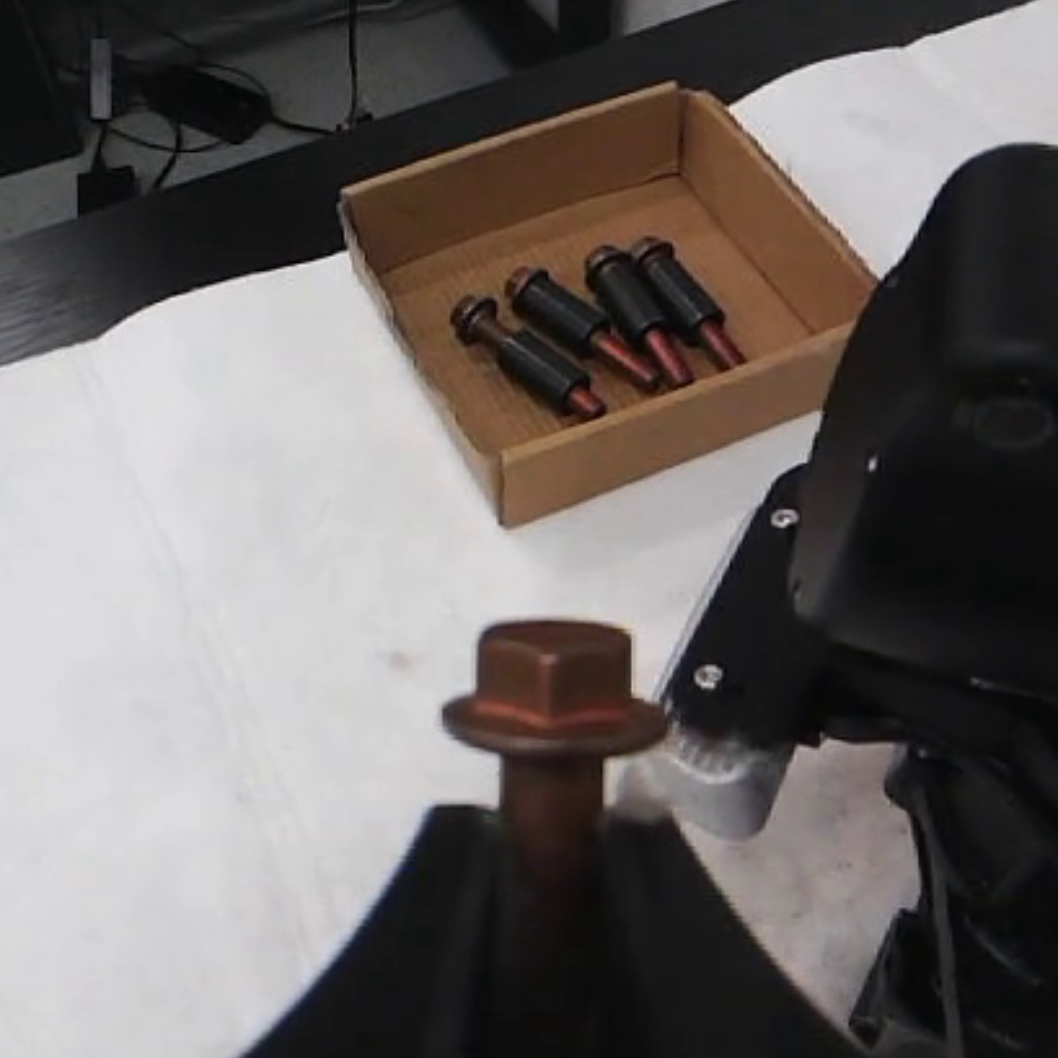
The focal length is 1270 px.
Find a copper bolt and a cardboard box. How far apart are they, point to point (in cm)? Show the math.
Copper bolt: at (552, 707), depth ~ 10.7 cm
Cardboard box: at (642, 164), depth ~ 54.4 cm
Offset across the image ~ 18.1 cm
Depth offset = 54.4 - 10.7 = 43.7 cm
Straight-line distance = sqrt(offset across the image**2 + depth offset**2) = sqrt(18.1**2 + 43.7**2) = 47.3 cm
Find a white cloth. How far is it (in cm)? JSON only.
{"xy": [86, 642], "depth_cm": 42.4}
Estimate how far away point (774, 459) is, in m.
0.462
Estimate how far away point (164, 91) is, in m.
1.742
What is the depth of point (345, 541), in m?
0.445
